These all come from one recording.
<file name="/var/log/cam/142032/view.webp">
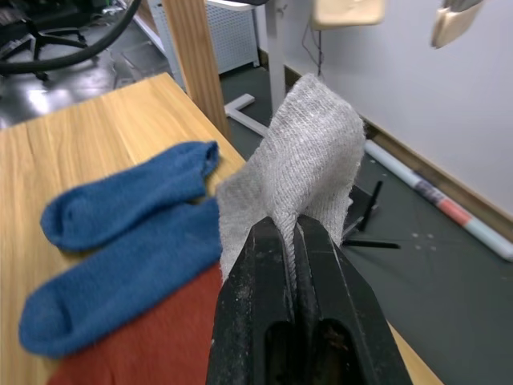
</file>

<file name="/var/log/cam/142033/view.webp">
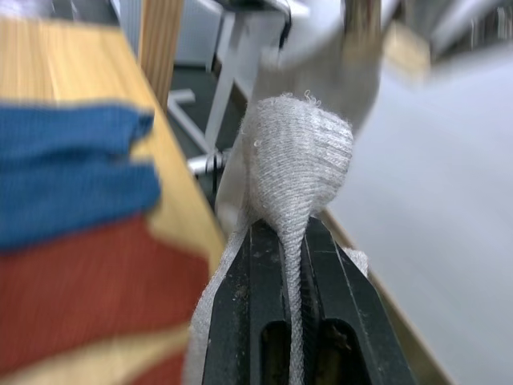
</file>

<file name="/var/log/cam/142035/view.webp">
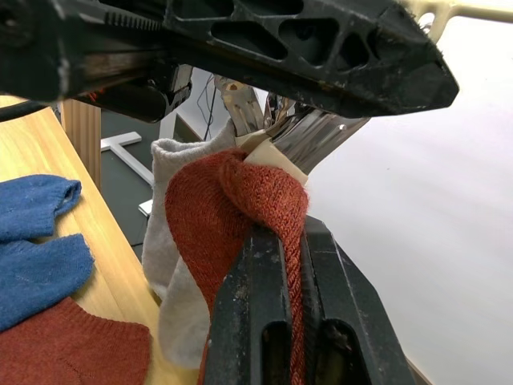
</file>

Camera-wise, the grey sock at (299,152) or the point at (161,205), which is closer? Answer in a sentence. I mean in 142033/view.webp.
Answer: When the grey sock at (299,152) and the point at (161,205) are compared by distance to the camera, the closer is the grey sock at (299,152).
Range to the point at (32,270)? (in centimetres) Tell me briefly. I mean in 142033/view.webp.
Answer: The point at (32,270) lies at roughly 19.5cm from the camera.
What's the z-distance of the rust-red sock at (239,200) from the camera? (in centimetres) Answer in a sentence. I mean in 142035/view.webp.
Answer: The distance from the camera to the rust-red sock at (239,200) is 8.6cm.
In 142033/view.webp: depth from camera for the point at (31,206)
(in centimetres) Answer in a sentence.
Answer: The range from the camera to the point at (31,206) is 22.6cm.
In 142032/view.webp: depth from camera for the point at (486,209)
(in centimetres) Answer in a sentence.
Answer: The range from the camera to the point at (486,209) is 93.7cm.
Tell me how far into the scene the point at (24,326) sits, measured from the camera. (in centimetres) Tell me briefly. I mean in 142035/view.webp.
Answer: The depth of the point at (24,326) is 21.4cm.
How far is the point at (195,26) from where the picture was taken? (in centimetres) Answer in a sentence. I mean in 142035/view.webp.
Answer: Looking through the camera, the point at (195,26) is about 6.5cm away.
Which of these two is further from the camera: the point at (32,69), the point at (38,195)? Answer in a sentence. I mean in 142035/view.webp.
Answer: Looking at the point at (32,69) and the point at (38,195), the one further back is the point at (38,195).
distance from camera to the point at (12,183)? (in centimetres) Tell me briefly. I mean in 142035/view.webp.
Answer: The camera depth at the point at (12,183) is 31.2cm.
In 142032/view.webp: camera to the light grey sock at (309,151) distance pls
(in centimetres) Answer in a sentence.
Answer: Seen from the camera, the light grey sock at (309,151) lies at a depth of 9.5cm.
